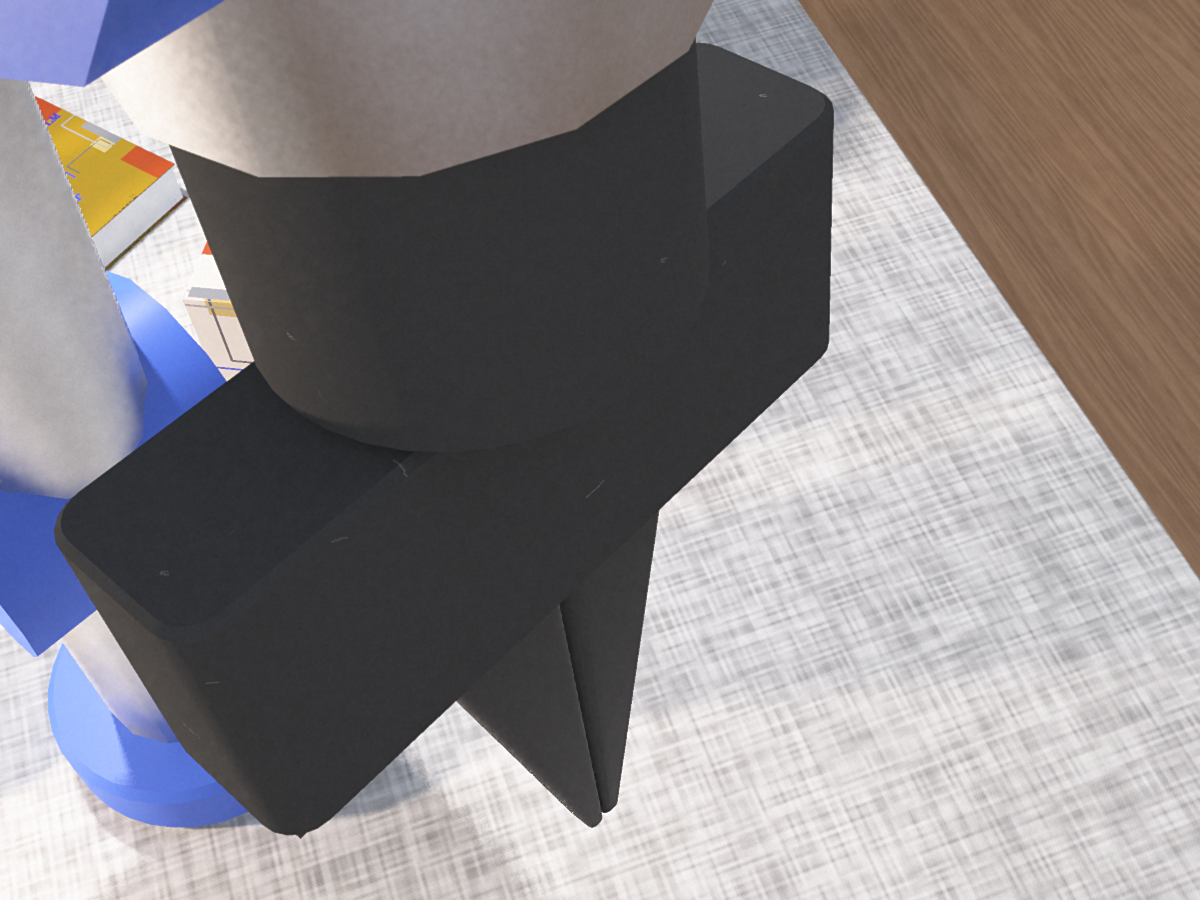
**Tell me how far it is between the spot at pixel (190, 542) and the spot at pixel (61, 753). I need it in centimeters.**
57.3 cm

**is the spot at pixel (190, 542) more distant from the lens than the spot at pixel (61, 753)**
No

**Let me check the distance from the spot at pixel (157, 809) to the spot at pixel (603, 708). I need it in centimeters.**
42.5 cm

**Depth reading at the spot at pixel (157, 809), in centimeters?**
66.8 cm

